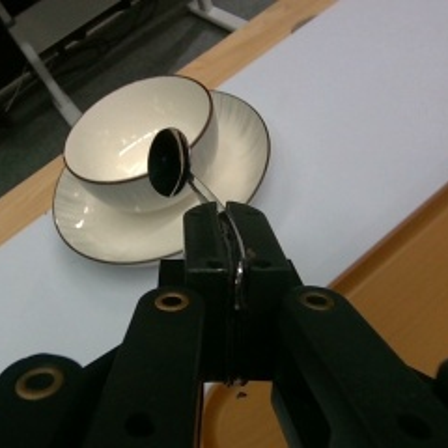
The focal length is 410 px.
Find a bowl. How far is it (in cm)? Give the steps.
Location: (161, 101)
Edge pixels: (95, 195), (203, 86)
Apparent span = sqrt((203 - 95)**2 + (195 - 86)**2) = 153 px
Physical span ~ 11.1 cm
Depth = focal length * physical span / apparent span = 410 * 11.1 / 153 = 29.7 cm
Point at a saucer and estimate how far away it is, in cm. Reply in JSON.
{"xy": [118, 238], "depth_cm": 31.9}
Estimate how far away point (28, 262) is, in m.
0.350
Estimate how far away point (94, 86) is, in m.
1.754
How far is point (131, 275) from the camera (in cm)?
30.6
